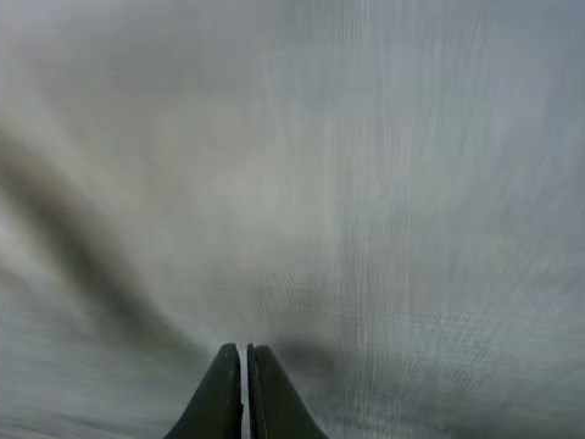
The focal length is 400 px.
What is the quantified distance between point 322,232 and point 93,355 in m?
0.098

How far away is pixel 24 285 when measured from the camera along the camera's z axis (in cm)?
14.5

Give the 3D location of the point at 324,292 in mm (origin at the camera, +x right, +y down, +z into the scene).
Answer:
(9, 21, 115)

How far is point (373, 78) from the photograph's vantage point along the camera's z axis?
0.106 metres

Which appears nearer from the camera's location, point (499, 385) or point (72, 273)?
point (499, 385)

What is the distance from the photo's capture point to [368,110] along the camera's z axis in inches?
4.21

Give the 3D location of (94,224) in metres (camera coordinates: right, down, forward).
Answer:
(-0.070, 0.002, 0.134)

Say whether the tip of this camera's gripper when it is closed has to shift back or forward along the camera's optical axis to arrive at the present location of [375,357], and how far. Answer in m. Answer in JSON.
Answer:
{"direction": "forward", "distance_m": 0.018}

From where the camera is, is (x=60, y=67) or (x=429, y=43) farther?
(x=60, y=67)

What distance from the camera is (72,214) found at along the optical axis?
0.136m

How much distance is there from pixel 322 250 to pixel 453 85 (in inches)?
2.11

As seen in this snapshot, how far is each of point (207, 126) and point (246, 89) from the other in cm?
1.6

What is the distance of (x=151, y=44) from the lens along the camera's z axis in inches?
4.79

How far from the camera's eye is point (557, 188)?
98 mm

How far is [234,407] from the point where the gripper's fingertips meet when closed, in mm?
28

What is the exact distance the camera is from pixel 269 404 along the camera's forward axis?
6.3 cm

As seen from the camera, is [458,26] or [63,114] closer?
[458,26]

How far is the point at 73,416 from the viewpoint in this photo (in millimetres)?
144

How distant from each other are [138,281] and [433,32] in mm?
114

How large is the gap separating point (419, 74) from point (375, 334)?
0.228 feet

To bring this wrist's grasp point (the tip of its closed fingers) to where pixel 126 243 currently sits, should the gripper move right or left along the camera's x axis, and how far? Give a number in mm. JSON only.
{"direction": "left", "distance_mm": 47}

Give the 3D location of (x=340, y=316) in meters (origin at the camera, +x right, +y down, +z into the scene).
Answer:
(0.013, 0.027, 0.114)

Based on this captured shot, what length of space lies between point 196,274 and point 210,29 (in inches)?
2.97

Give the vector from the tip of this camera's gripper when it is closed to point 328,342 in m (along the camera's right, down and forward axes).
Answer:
(0.020, 0.001, 0.021)

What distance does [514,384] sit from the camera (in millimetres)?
104
